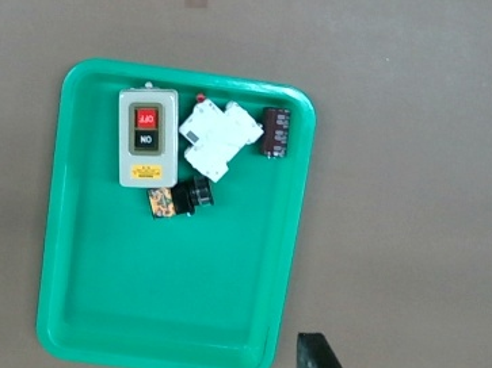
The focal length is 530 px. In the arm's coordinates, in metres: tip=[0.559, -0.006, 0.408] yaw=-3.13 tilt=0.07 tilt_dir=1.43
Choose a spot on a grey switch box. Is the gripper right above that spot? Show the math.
Grey switch box: pixel (148, 140)
Spot straight below the gripper: (171, 153)
Gap right in the picture ≈ -0.023 m
Gap up in the picture ≈ 0.014 m
Picture right, in the arm's axes = (cos(yaw), sin(yaw)) = (cos(-3.13), sin(-3.13)) = (-1.000, -0.012)
Picture up, in the arm's axes = (-sin(yaw), cos(yaw)) = (0.012, -1.000)
Move = gap right × picture right + gap up × picture up = -0.023 × (-1.000, -0.012) + 0.014 × (0.012, -1.000) = (0.023, -0.014) m
Target = tip + move = (0.559, -0.006) + (0.023, -0.014) = (0.582, -0.020) m
Length of the move = √(0.023² + (-0.014)²) = 0.027 m
Lined up (within 0.02 m)? 0.027 ≥ 0.02, so no
